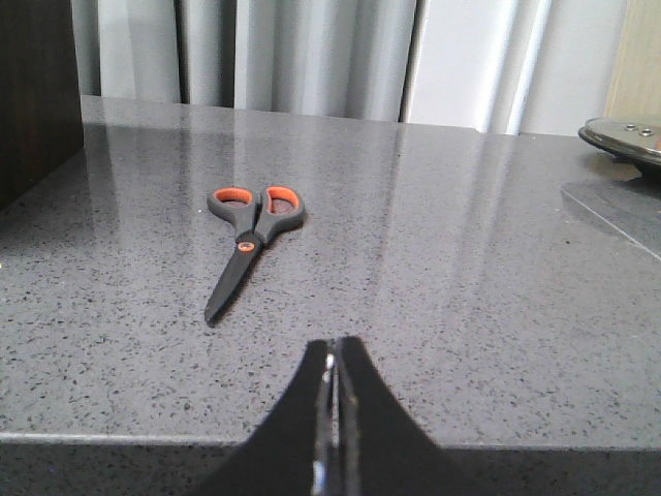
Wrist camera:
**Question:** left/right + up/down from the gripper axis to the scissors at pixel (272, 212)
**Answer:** Go 0.047 meters left and 0.054 meters down.

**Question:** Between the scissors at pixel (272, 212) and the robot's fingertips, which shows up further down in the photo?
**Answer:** The robot's fingertips are further down in the photo.

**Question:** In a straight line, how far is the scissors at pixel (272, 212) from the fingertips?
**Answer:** 0.302 meters, roughly.

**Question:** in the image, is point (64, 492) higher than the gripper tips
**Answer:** No.

